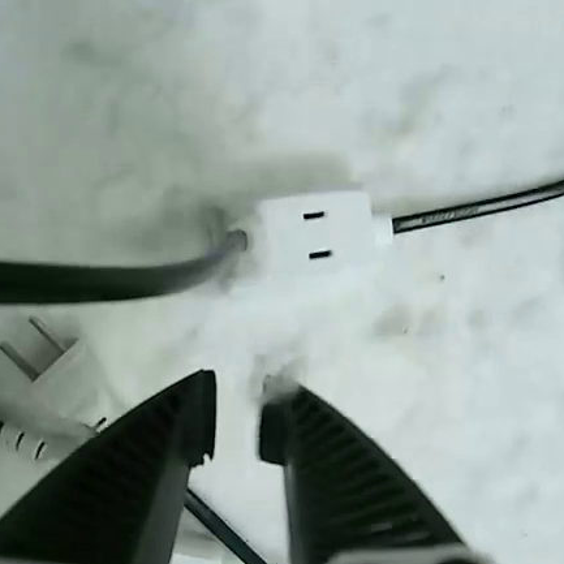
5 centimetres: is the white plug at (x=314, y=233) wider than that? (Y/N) N.
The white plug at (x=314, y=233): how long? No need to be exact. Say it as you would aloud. Five centimetres.
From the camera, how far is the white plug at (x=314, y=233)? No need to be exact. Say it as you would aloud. Nineteen centimetres.
